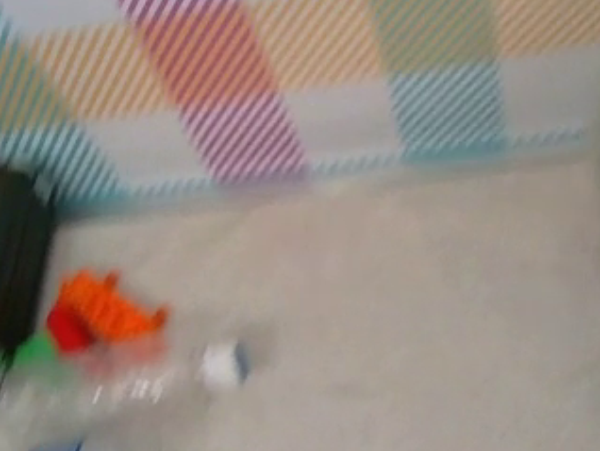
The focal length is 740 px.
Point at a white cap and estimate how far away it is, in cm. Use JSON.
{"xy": [225, 361], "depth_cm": 49.5}
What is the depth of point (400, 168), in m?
0.65
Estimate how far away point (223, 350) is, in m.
0.50
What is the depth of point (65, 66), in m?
0.57
